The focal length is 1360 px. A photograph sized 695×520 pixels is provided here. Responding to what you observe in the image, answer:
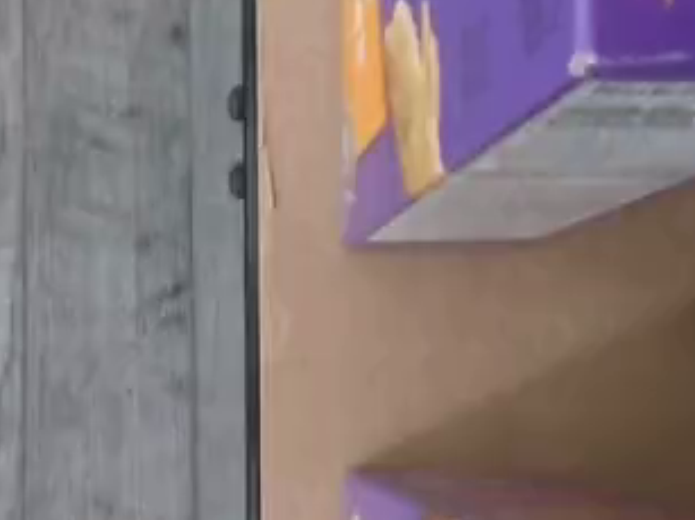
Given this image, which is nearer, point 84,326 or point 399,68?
point 399,68

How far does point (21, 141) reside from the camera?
1.288 ft

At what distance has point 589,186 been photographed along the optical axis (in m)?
0.225

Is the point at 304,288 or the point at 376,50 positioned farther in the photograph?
the point at 304,288

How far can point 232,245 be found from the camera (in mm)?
398

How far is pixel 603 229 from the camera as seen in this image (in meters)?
0.339

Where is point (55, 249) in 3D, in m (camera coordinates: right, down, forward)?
(-0.083, -0.003, 0.391)

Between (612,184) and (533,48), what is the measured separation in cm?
7.5

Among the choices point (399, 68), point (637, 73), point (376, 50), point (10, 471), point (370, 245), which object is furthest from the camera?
point (10, 471)

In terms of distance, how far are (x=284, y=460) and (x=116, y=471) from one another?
7.9 centimetres

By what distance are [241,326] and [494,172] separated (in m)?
0.201

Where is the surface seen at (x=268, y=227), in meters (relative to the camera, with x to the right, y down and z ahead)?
(-0.019, -0.008, 0.333)

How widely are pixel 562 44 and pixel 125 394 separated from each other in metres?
0.271

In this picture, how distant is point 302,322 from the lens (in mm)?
331

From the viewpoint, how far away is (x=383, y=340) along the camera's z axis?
0.332 meters

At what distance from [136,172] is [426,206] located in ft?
0.551

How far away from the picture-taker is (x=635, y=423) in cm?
33.6

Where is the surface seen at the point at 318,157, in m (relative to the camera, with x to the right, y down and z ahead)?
(-0.007, -0.025, 0.335)

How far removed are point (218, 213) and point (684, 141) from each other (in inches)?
9.20

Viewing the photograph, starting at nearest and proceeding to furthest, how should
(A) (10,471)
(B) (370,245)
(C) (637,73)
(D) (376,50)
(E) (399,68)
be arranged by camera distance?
(C) (637,73)
(E) (399,68)
(D) (376,50)
(B) (370,245)
(A) (10,471)

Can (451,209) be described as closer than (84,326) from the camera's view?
Yes

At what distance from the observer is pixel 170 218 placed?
39.6cm

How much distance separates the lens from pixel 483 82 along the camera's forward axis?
176 mm
